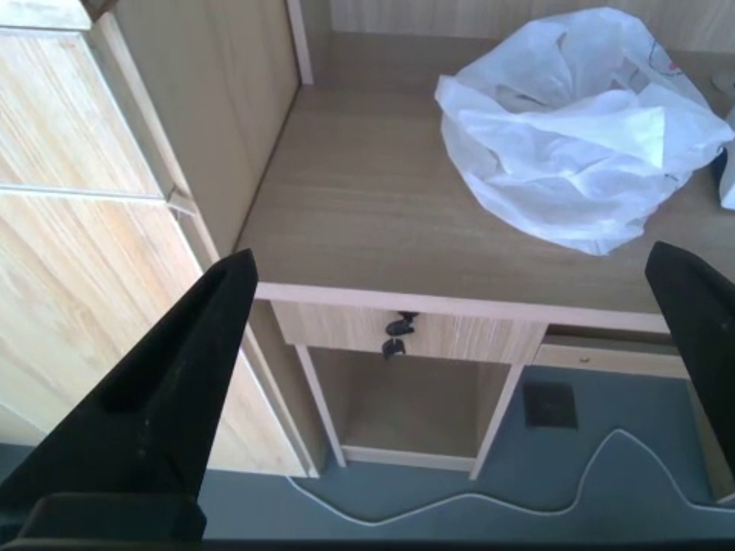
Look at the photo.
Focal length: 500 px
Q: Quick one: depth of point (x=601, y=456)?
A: 103.6 centimeters
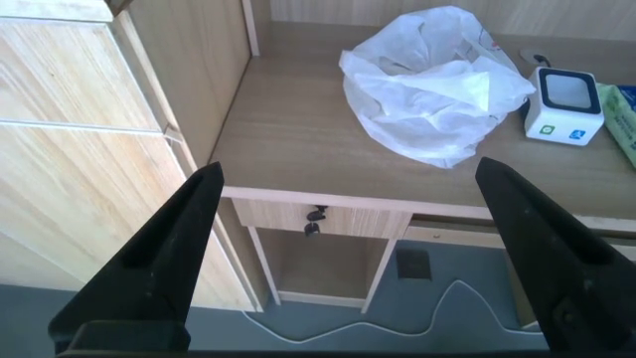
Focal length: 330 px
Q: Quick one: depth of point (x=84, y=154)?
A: 42.2 centimeters
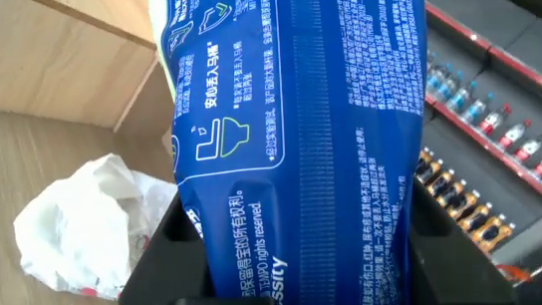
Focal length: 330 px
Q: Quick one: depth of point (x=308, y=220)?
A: 6.7 centimeters
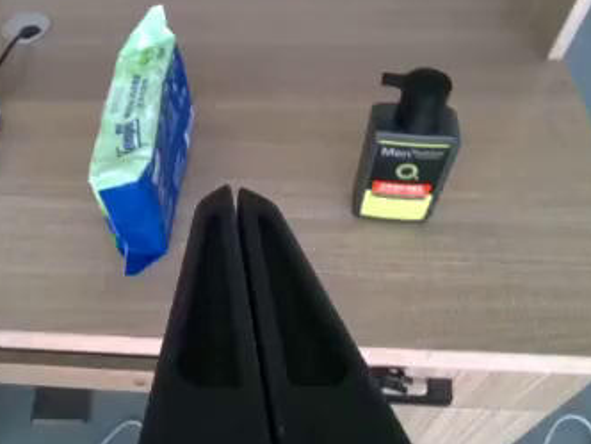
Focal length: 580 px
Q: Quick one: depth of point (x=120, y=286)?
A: 45.7 centimeters
